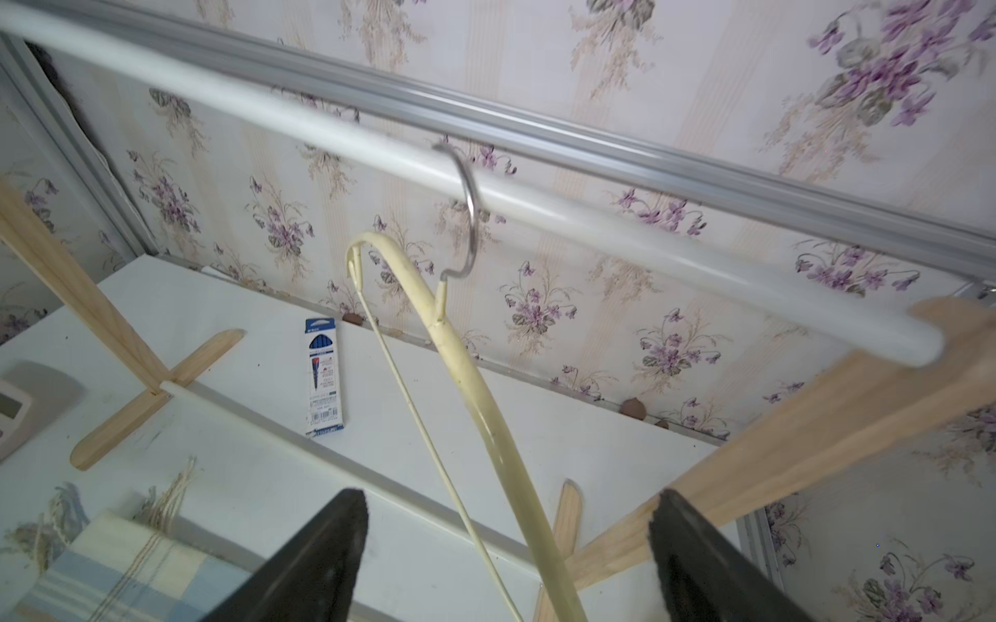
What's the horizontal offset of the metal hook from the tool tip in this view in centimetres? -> 1.1 cm to the left
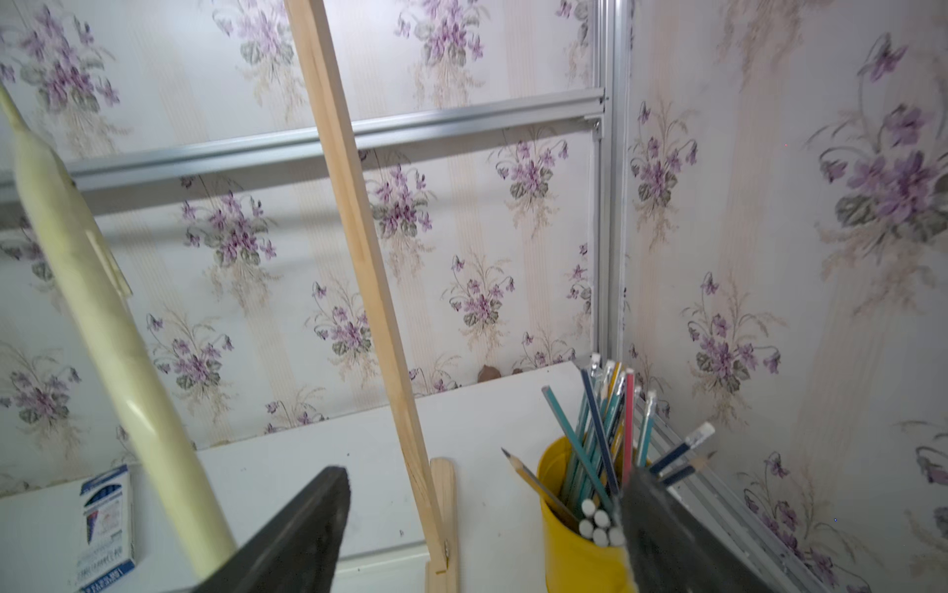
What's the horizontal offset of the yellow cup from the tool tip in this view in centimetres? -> 7.1 cm to the right
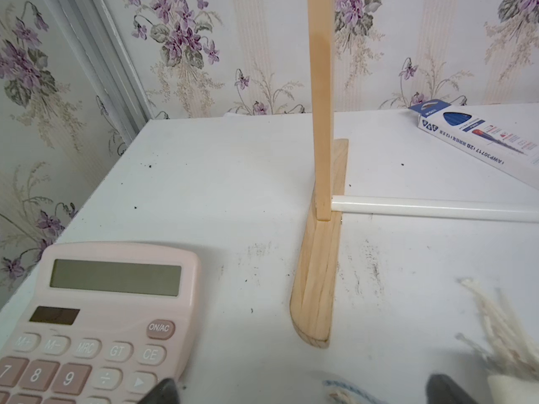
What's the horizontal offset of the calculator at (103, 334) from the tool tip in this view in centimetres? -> 12.8 cm to the left
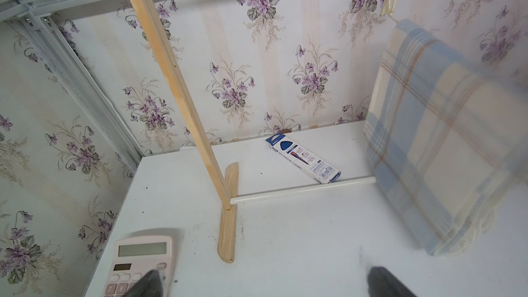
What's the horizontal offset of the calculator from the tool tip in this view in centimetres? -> 22.6 cm to the left
